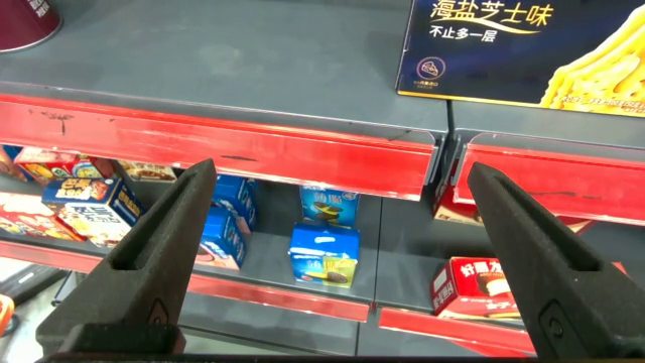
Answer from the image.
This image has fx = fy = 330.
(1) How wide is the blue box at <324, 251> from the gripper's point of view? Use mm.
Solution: Close to 97mm.
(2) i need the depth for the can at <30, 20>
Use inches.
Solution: I'd estimate 10.2in.
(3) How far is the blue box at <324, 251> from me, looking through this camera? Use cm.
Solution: The camera is 47.0cm from the blue box at <324, 251>.
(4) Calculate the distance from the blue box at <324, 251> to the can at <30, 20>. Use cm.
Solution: Looks like 38.9cm.
